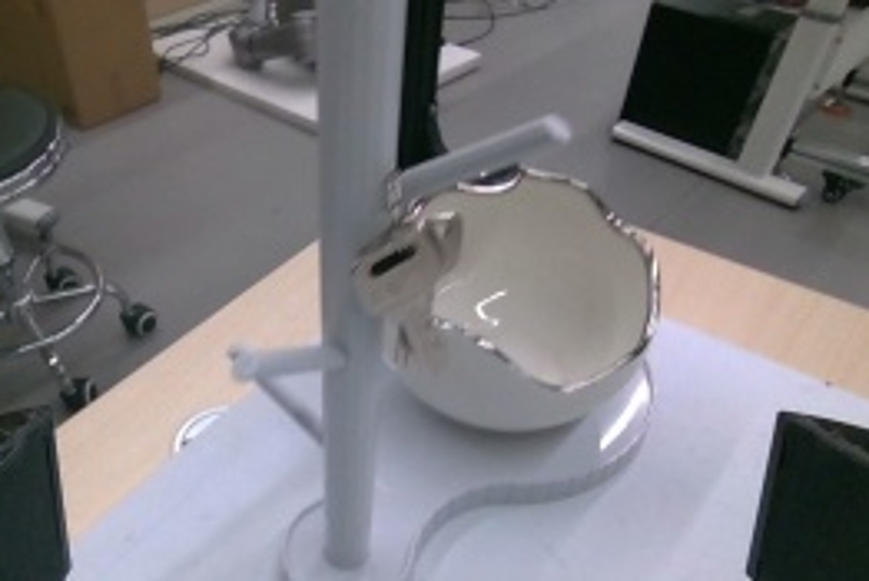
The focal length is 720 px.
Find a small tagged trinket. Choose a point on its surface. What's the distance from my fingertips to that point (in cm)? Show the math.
Where the fingertips would meet: at (396, 446), depth ≈ 11.4 cm
Small tagged trinket: at (406, 260), depth ≈ 18.9 cm
Ahead = object depth - fingertip depth = 18.9 - 11.4 = 7.5 cm
Right of the fingertips ≈ 0.9 cm
Down from the fingertips ≈ -4.3 cm
Total distance = √(ahead² + right² + down²) = √(7.5² + 0.9² + (-4.3)²) = 8.7 cm
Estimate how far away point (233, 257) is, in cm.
159.2
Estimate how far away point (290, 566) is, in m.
0.308
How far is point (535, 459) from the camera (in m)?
0.347
